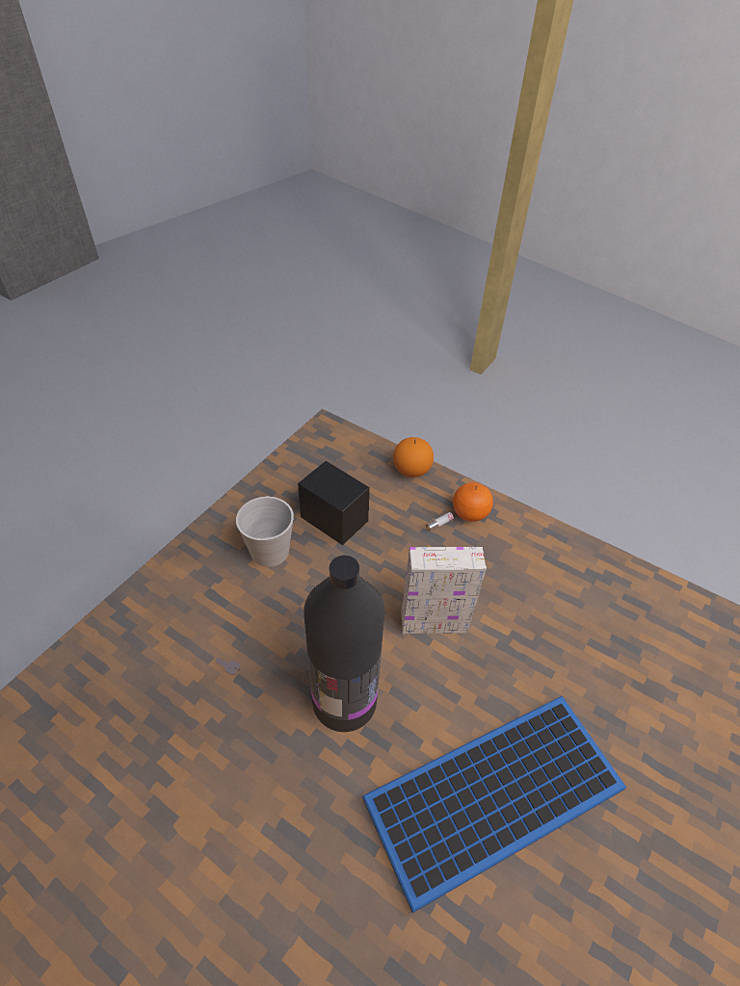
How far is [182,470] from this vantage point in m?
1.991

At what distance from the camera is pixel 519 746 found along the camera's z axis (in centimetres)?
78.2

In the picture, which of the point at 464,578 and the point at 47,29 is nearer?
the point at 464,578

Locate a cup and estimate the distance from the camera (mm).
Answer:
[266,525], 998 mm

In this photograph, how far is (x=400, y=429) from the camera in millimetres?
2155

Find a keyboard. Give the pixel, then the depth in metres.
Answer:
[488, 800], 0.738 metres

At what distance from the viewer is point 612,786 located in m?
0.756

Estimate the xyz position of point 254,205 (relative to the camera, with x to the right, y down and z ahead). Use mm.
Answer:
(-635, -1585, 3365)

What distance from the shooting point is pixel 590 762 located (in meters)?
0.772

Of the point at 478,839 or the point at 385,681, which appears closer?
the point at 478,839

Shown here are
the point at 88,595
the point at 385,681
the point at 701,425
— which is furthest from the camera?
the point at 701,425

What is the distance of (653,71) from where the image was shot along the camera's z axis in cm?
226.8

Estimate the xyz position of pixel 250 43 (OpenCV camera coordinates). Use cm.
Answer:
(-59.8, -224.0, 304.3)

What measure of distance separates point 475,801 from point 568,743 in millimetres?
145

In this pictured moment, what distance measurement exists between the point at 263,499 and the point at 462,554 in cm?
33.9

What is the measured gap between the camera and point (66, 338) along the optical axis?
2.468m

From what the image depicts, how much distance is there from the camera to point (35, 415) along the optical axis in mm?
2149

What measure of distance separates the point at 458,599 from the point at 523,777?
233 mm

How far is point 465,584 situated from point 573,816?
30.1 centimetres
